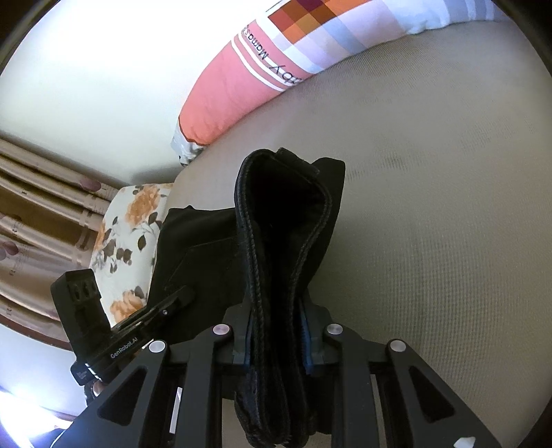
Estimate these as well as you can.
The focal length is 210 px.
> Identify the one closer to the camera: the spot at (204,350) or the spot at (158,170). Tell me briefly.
The spot at (204,350), I think.
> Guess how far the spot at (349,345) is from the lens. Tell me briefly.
6.7 centimetres from the camera.
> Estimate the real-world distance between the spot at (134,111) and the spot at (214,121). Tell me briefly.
It comes to 34.6 centimetres.
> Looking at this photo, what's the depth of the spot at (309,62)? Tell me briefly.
Approximately 27.2 centimetres.
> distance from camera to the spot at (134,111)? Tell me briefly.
Estimated at 50.5 centimetres.
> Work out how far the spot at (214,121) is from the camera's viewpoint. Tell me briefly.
The spot at (214,121) sits about 45.9 centimetres away.
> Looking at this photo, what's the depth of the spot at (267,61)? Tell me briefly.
Depth: 28.1 centimetres.
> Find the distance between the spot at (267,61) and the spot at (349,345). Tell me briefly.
Roughly 40.7 centimetres in a straight line.
